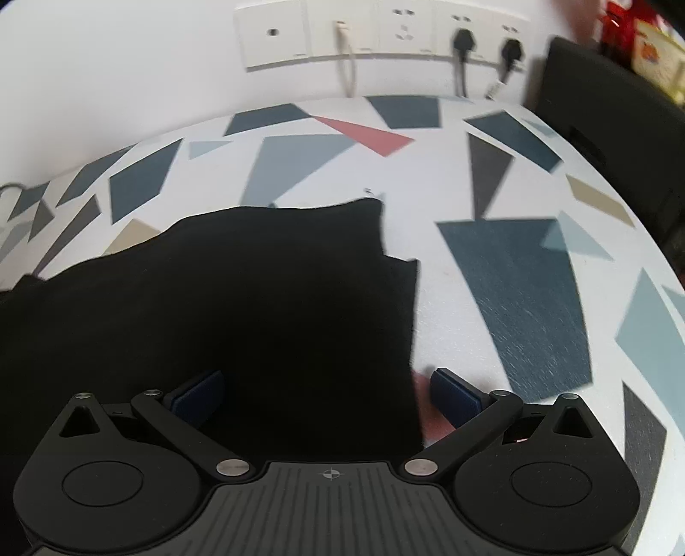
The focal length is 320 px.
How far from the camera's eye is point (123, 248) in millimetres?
233

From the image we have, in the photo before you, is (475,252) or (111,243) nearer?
(475,252)

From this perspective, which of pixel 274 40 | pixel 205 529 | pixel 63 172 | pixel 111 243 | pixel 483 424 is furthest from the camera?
pixel 63 172

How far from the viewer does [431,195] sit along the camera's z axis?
23.6cm

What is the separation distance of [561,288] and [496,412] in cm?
16.2

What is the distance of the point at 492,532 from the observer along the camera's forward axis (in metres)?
0.036

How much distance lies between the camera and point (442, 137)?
0.944ft

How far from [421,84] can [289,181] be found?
0.278 metres

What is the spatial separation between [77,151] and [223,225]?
0.463 metres

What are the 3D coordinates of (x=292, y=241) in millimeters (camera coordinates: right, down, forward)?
(-21, -37, 204)

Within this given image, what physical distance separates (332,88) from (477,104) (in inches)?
8.00

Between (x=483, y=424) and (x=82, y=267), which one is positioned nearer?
(x=483, y=424)

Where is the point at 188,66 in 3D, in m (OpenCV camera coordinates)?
(-0.189, -0.321, 0.327)

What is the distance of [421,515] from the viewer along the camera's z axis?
43mm

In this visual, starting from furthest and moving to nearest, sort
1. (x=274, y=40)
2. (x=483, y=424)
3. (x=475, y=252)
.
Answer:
1. (x=274, y=40)
2. (x=475, y=252)
3. (x=483, y=424)

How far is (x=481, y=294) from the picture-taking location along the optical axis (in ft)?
0.602

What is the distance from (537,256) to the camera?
196 mm

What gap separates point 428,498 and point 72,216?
16.56 inches

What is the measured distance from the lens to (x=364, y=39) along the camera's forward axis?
0.307 metres

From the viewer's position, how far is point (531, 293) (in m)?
0.180

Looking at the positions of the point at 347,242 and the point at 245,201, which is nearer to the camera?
the point at 347,242

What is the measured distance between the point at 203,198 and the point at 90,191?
0.664 feet

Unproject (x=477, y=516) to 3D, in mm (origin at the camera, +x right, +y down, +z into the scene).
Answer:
(26, 36, 40)
